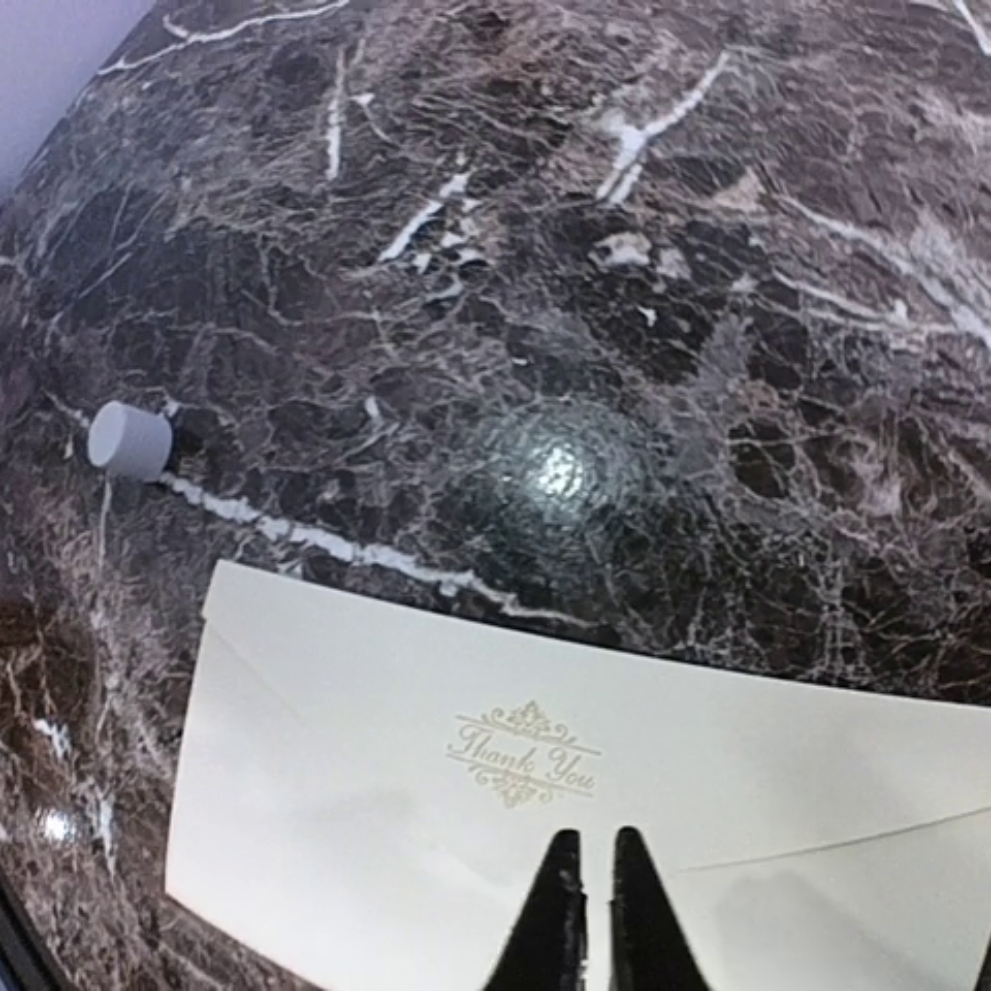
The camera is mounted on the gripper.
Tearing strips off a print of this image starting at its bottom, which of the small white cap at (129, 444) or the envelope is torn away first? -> the envelope
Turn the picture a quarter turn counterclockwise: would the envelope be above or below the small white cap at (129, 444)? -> above
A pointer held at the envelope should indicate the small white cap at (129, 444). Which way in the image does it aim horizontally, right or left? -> left
